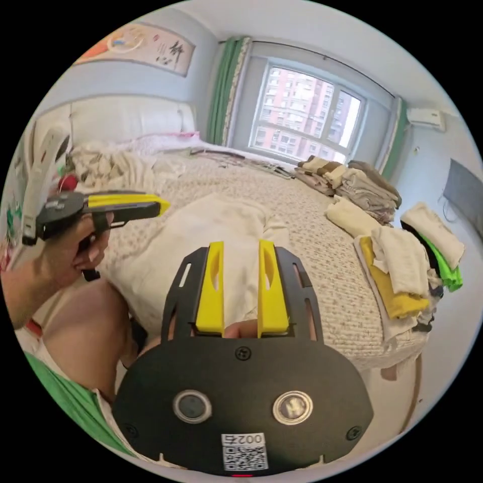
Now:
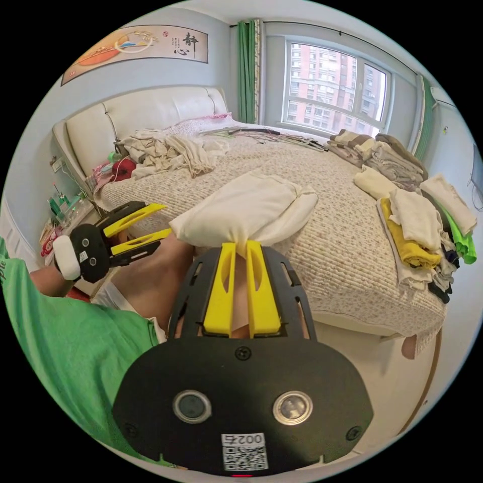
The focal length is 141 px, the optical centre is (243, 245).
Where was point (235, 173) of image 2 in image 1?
[182, 205]
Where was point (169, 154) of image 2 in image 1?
[112, 173]
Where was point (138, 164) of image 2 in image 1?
[80, 182]
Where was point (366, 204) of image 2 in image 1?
[342, 244]
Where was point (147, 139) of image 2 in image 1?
[93, 153]
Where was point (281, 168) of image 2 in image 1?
[242, 199]
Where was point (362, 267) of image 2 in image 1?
[345, 339]
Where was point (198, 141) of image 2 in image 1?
[150, 160]
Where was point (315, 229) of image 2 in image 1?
hidden
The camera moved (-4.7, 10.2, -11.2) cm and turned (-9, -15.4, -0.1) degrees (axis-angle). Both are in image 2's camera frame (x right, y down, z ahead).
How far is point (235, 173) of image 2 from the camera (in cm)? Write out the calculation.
In image 1: (182, 205)
Lens distortion: too large to triangulate
Depth by eye ≈ 53.1 cm
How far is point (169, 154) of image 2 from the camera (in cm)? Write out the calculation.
In image 1: (112, 173)
Lens distortion: too large to triangulate
Depth by eye ≈ 56.2 cm
